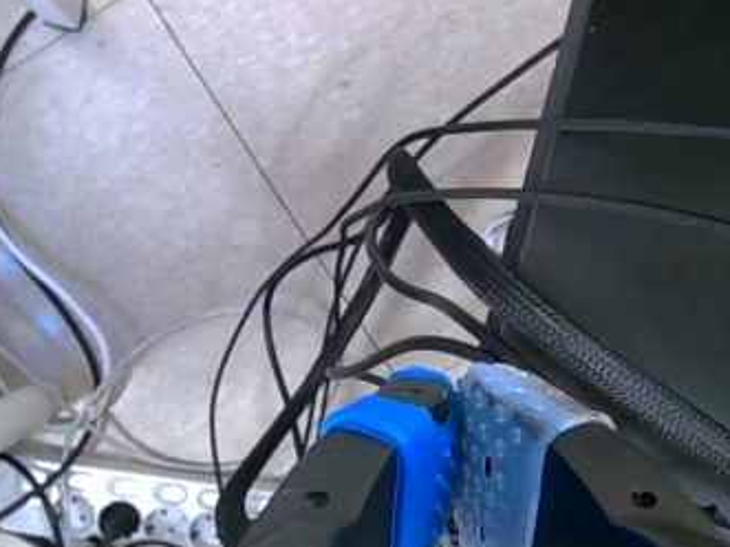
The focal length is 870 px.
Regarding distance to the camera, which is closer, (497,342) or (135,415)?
(497,342)

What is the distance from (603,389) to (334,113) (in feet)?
1.820

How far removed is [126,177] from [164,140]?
1.93 inches

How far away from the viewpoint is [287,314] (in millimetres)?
821

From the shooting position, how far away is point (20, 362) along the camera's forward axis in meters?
0.813

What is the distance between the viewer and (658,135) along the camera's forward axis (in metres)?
0.344

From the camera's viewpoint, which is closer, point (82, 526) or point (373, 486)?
point (373, 486)

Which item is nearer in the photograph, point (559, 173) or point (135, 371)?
point (559, 173)

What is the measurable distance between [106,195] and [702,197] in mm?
604

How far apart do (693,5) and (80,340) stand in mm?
638

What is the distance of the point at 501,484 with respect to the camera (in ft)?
0.352

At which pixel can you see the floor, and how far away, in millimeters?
[338, 20], 828 millimeters

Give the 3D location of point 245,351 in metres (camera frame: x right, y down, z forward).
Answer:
(-0.113, 0.075, 0.824)

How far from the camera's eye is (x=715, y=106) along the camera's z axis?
345mm

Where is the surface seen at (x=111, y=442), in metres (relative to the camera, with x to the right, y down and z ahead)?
(-0.242, 0.162, 0.821)

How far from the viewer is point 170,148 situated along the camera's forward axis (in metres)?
0.822

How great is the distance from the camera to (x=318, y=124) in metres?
0.829

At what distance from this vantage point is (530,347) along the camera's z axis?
13.24 inches
